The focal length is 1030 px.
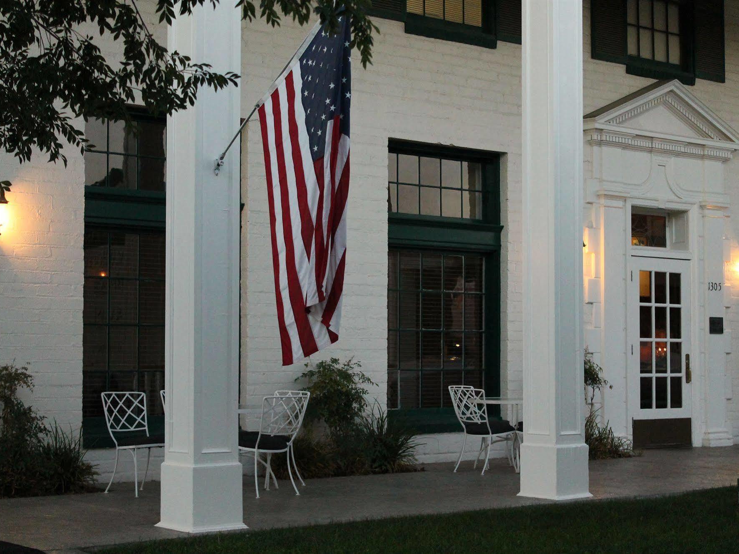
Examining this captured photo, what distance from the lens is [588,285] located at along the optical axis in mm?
12264

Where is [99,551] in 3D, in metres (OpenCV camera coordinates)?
(-1.57, 1.60, 5.99)

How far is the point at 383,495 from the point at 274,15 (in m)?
4.89

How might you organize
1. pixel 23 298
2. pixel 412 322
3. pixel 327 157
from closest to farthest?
pixel 327 157 < pixel 23 298 < pixel 412 322

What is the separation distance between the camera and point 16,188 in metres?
8.99

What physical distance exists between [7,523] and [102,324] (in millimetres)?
2910

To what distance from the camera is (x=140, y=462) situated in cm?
952

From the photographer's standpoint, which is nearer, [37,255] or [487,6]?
[37,255]

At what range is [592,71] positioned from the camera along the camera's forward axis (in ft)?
41.4

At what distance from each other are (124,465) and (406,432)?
295 cm

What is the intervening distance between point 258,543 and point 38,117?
2.77 meters

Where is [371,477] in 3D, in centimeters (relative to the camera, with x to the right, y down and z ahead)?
(2, 193, 991)

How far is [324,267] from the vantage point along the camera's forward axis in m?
6.11

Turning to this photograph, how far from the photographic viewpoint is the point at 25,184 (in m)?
9.03

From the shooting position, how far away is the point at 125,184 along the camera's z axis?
982 cm

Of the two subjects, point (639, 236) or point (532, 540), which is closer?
point (532, 540)

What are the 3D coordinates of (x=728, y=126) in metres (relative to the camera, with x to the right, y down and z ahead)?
(4.63, -1.94, 13.27)

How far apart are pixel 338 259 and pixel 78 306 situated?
12.9 feet

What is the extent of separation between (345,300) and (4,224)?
3.50m

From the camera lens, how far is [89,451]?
9.24 meters

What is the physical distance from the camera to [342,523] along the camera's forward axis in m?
7.02

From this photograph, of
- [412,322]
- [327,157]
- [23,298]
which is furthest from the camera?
[412,322]

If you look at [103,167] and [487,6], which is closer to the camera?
[103,167]
